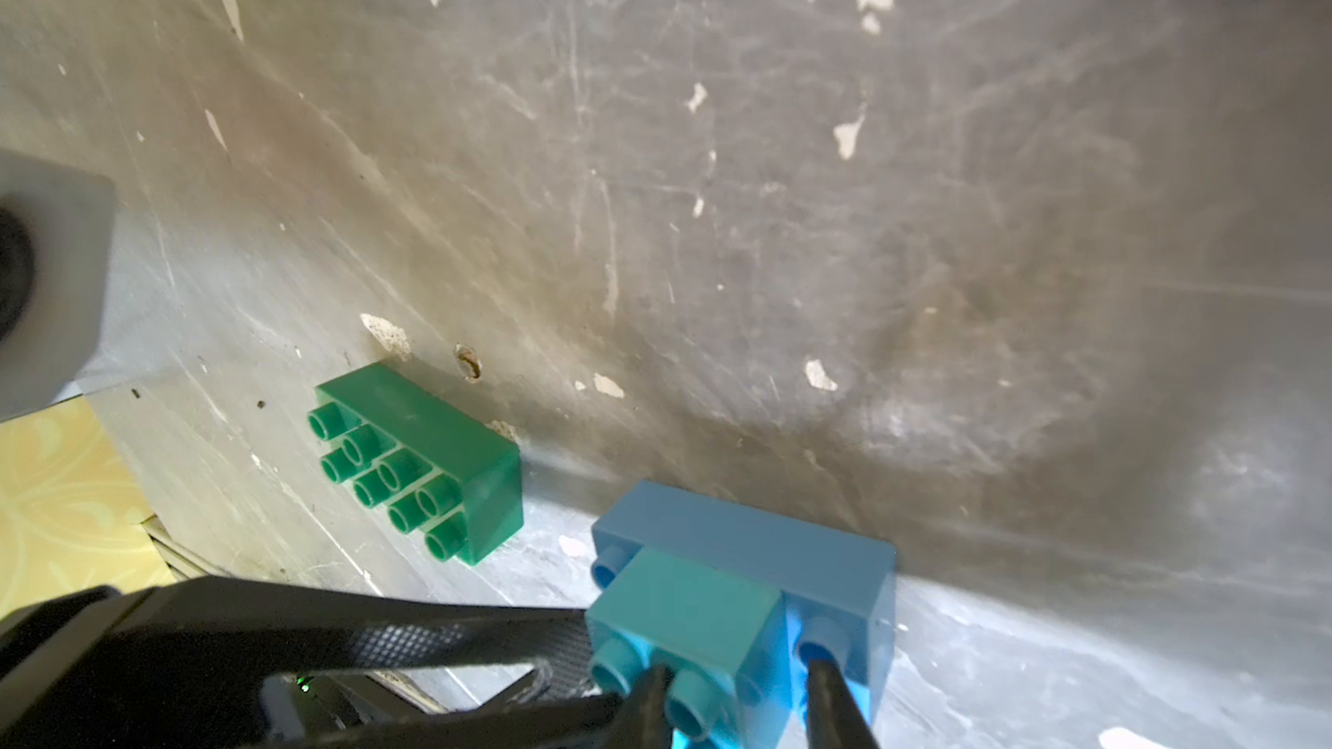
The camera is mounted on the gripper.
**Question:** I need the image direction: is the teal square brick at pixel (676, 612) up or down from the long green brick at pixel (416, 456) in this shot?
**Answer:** Down

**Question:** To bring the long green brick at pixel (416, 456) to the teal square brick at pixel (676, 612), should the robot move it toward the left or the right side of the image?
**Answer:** Right

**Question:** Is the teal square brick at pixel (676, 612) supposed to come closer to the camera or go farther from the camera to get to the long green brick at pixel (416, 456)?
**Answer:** Farther

